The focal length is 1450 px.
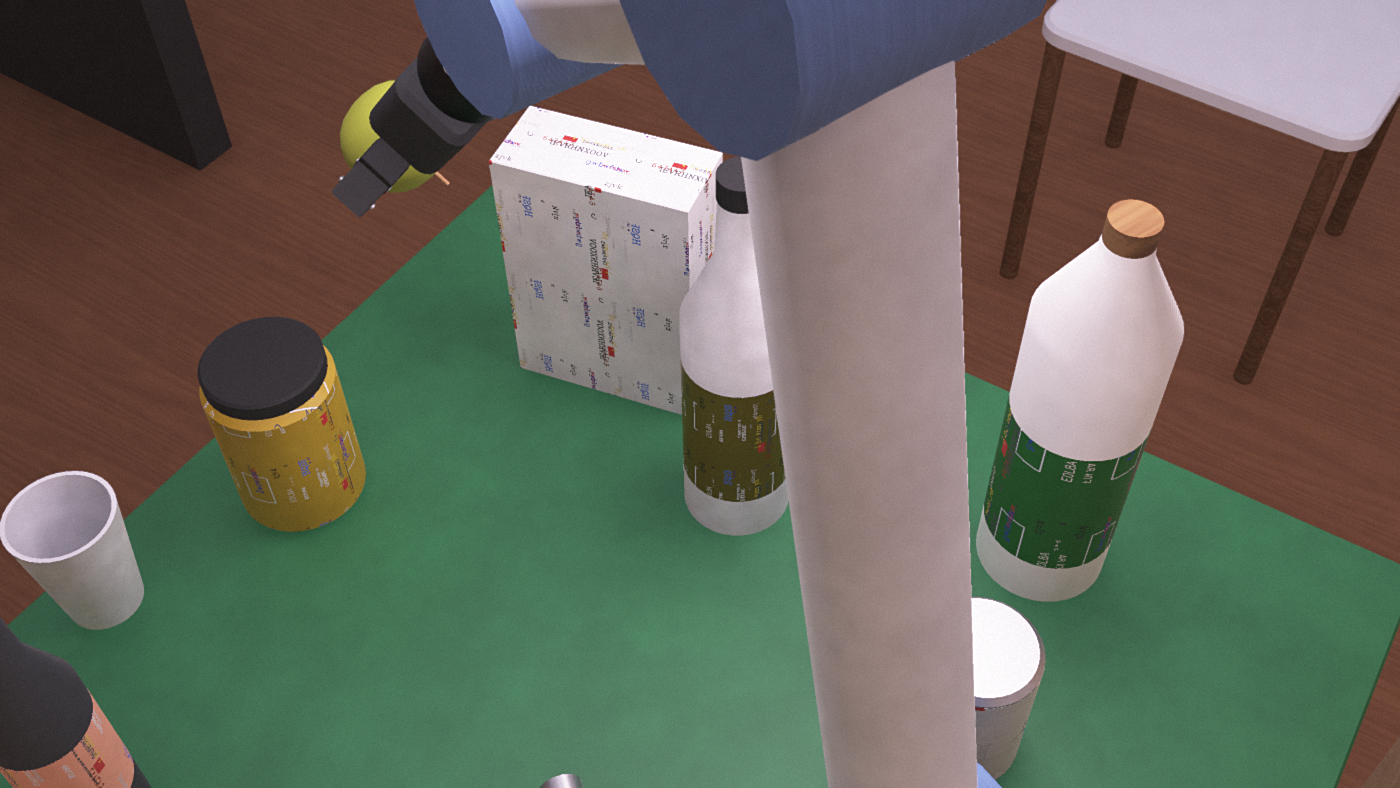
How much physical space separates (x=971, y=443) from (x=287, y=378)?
49.1cm

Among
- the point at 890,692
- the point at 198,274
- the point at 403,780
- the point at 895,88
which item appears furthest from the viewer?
the point at 198,274

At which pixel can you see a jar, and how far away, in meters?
[282, 423], 0.945 meters

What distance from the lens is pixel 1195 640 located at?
0.970 metres

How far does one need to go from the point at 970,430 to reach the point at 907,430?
0.600 m

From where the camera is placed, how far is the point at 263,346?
3.165 ft

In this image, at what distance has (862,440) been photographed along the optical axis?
1.657 ft

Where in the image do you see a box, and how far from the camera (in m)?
(602,250), 0.999 m

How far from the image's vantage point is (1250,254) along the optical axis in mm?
2284

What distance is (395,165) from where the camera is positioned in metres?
0.798

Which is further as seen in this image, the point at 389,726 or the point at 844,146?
the point at 389,726

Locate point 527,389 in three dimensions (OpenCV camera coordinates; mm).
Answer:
(-133, -3, 1120)

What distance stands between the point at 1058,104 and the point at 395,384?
67.81 inches

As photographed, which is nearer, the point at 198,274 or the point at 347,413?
the point at 347,413

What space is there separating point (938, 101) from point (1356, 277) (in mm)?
2044

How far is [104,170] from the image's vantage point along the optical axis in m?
2.442

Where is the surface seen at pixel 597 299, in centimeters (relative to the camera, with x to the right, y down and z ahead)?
(-7.3, -6.8, 103.9)

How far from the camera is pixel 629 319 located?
3.418ft

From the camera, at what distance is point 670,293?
1.005 m
